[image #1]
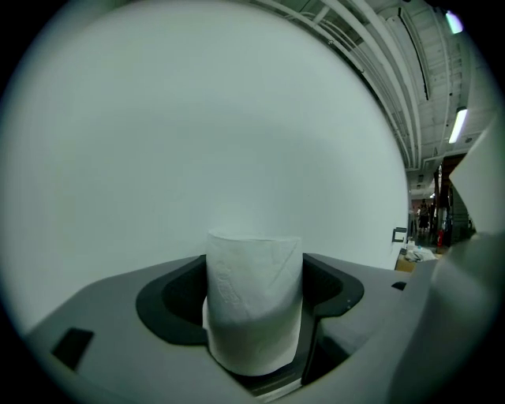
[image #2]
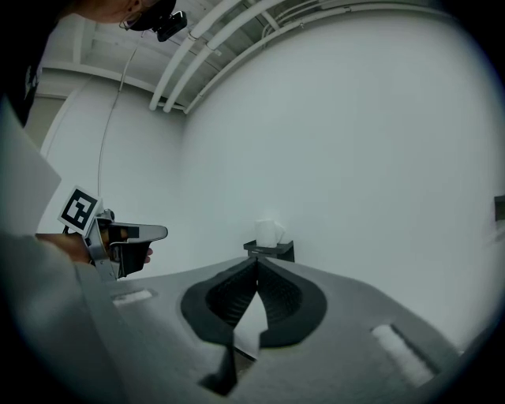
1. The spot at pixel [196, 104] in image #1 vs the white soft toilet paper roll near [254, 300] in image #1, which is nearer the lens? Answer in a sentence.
Checking the spot at pixel [196, 104] in image #1 against the white soft toilet paper roll near [254, 300] in image #1, the one with less depth is the white soft toilet paper roll near [254, 300] in image #1.
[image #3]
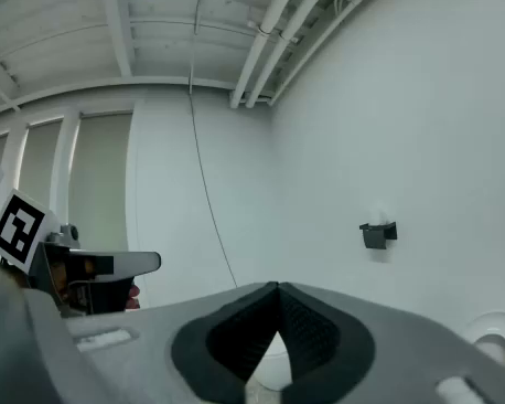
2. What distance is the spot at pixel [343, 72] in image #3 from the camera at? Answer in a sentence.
The distance from the camera to the spot at pixel [343, 72] in image #3 comes out to 909 millimeters.
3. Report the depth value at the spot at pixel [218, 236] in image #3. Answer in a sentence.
The z-distance from the camera to the spot at pixel [218, 236] in image #3 is 1542 millimeters.
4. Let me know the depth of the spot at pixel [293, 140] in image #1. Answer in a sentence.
The spot at pixel [293, 140] in image #1 lies at roughly 164 millimeters from the camera.
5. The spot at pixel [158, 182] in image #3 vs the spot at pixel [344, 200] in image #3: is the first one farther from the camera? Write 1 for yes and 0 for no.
1
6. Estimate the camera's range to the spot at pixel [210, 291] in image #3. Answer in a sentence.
The picture puts the spot at pixel [210, 291] in image #3 at a depth of 1412 millimeters.
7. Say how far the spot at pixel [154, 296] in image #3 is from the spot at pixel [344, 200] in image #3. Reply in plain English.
Straight-line distance, the spot at pixel [154, 296] in image #3 to the spot at pixel [344, 200] in image #3: 1730 millimeters.
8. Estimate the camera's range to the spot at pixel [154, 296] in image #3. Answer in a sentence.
By my estimate, the spot at pixel [154, 296] in image #3 is 1269 millimeters from the camera.
